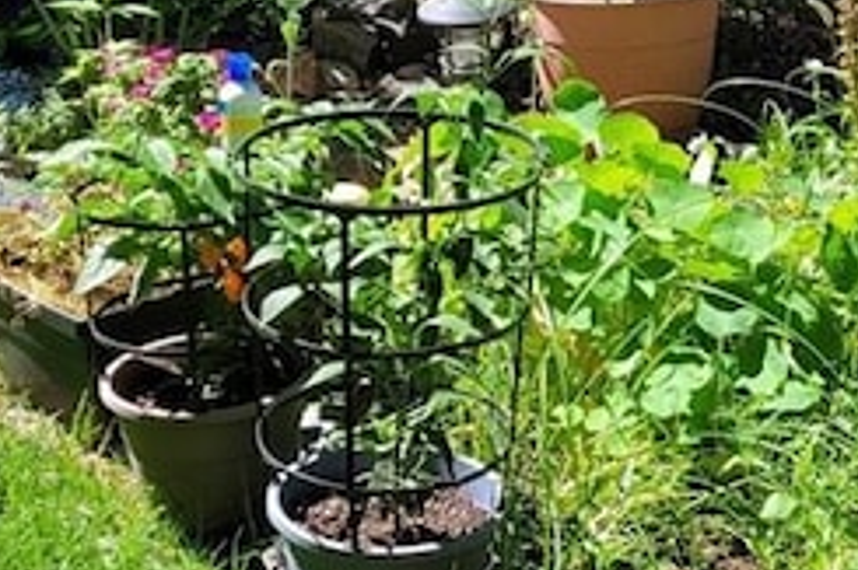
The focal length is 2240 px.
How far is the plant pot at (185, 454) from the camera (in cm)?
320.9
